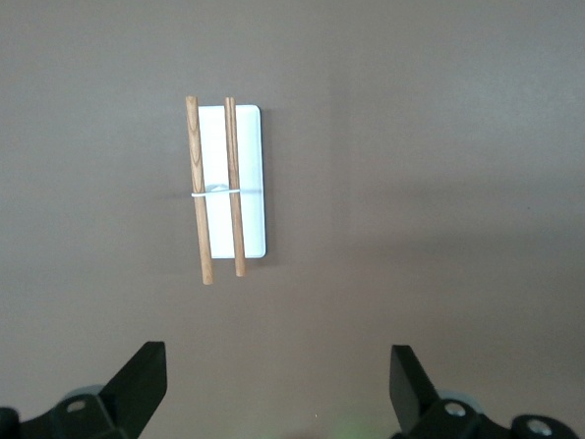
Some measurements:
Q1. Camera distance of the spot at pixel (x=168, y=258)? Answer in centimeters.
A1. 63.6 cm or so.

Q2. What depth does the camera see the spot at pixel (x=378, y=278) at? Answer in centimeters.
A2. 62.7 cm from the camera.

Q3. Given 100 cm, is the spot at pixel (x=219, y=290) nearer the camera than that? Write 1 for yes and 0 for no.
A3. 1

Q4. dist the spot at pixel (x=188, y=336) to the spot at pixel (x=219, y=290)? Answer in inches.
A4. Roughly 4.1 in.

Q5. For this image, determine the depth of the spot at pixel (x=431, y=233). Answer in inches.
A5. The spot at pixel (x=431, y=233) sits about 24.0 in away.

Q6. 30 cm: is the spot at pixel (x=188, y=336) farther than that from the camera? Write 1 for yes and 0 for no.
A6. 1

